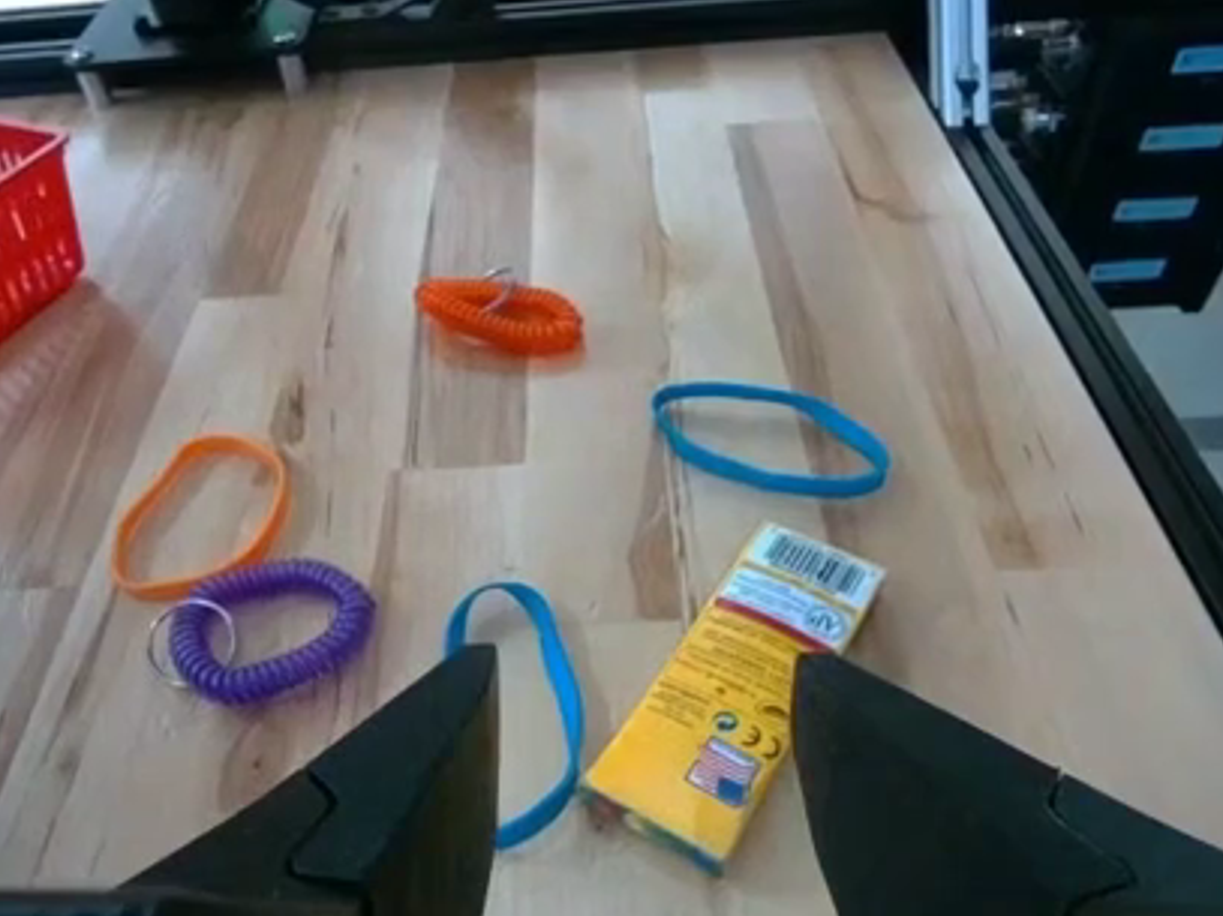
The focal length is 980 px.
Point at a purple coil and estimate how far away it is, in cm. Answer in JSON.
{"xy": [238, 683], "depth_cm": 25.1}
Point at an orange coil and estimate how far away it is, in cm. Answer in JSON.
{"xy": [533, 328], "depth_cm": 34.0}
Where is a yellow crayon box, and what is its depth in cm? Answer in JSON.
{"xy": [680, 773], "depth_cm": 22.0}
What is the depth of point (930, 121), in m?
0.44
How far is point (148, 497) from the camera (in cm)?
30.6
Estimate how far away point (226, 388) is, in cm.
34.6
